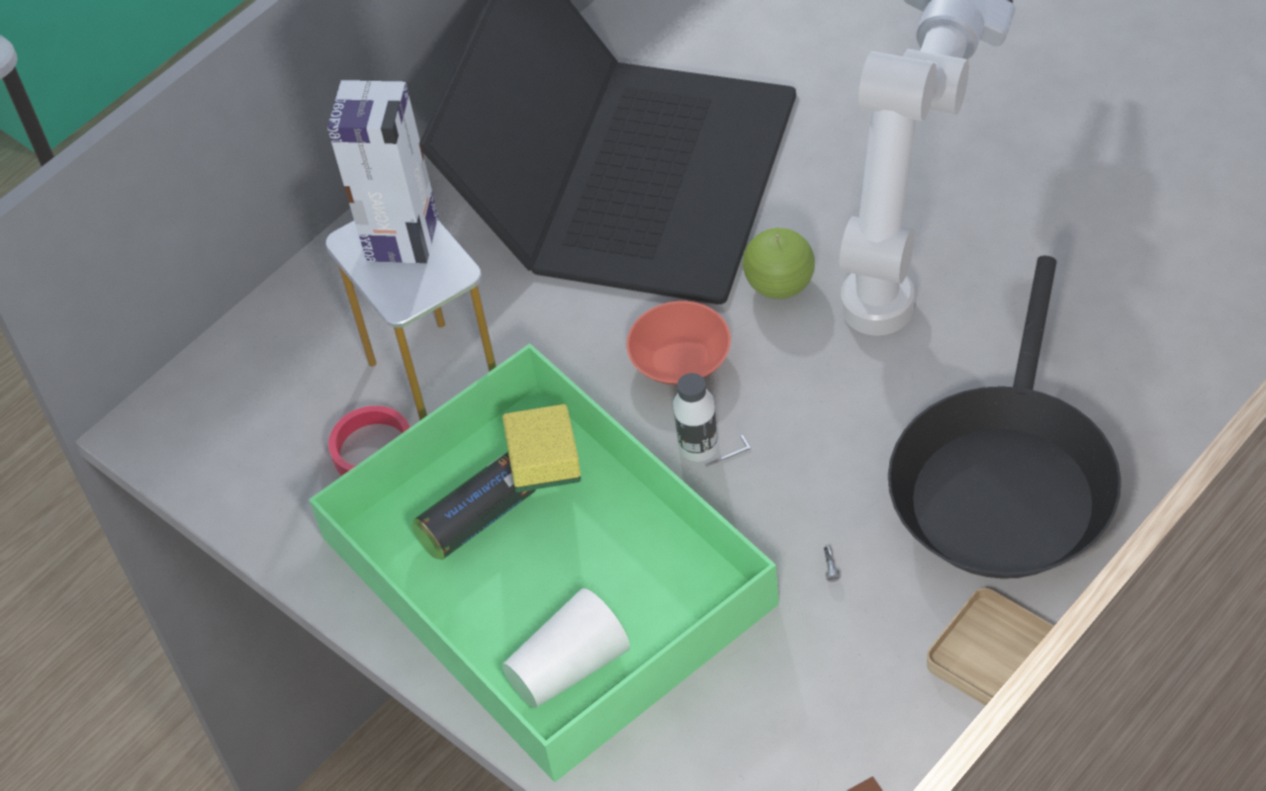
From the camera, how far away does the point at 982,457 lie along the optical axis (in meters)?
2.38

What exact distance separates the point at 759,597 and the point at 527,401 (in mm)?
390

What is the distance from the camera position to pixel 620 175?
8.773ft

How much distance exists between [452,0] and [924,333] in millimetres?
692

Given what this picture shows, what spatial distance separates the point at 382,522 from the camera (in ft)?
7.90

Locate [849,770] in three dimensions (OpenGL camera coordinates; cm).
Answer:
(21.1, -36.7, -217.9)

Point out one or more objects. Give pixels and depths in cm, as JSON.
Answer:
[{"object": "bolt", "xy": [831, 571], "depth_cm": 230.2}, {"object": "box", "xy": [384, 170], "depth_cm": 224.2}]

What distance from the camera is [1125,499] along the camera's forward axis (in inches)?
92.11

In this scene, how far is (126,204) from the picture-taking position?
2.39 metres

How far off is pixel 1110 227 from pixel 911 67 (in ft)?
1.26

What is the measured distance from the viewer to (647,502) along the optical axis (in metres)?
2.39

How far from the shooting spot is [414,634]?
7.602 ft

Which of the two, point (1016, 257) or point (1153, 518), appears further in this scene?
point (1016, 257)

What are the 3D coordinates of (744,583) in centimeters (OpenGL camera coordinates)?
(11.6, -19.6, -231.7)

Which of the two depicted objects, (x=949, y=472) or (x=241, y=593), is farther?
(x=241, y=593)

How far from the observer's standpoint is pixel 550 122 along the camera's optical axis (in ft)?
8.74

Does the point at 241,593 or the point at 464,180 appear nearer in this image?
the point at 464,180

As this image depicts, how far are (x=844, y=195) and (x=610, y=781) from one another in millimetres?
806
